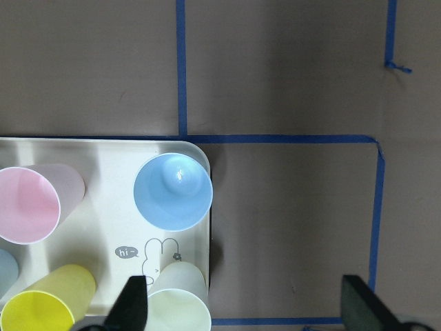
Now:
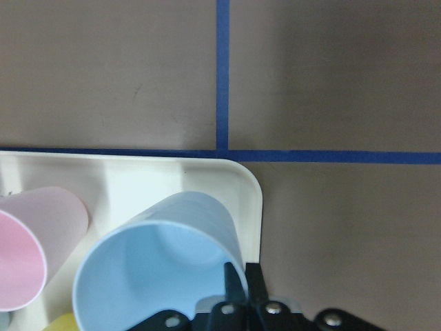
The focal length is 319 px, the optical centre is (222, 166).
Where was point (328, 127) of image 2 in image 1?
[255, 119]
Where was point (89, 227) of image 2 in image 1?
[85, 194]
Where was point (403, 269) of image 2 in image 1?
[313, 219]
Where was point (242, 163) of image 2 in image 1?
[197, 144]
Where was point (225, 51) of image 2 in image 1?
[183, 67]
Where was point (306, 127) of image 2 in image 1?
[240, 118]
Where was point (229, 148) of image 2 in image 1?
[188, 134]
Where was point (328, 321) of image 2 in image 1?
on the gripper
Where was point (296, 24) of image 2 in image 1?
[230, 50]
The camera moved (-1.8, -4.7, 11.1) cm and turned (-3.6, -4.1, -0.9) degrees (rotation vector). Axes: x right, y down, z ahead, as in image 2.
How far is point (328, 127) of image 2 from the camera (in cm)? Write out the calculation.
In image 1: (255, 119)
Lens distortion: small
Corrected for the turn = (255, 119) rotated by (3.6, 4.1, 0.9) degrees = (280, 98)
Disparity in x = 280 - 328 = -48 px
Pixels from centre = 280 - 222 = 58 px
Depth = (focal length · move right - pixels from centre · move ahead) / disparity = (319 · (-1.8) - 58 · 11.1) / (-48) = (-574.2 - 643.8) / (-48) = -1218 / (-48) = 25.4 cm
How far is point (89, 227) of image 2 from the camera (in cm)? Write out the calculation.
In image 1: (85, 194)
Lens distortion: small
Corrected for the turn = (85, 194) rotated by (3.6, 4.1, 0.9) degrees = (111, 171)
Disparity in y = 171 - 227 = -56 px
Pixels from centre = 171 - 166 = 5 px
Depth = (focal length · move down - pixels from centre · move ahead) / disparity = (319 · (-4.7) - 5 · 11.1) / (-56) = (-1499.3 - 55.5) / (-56) = -1554.8 / (-56) = 27.8 cm
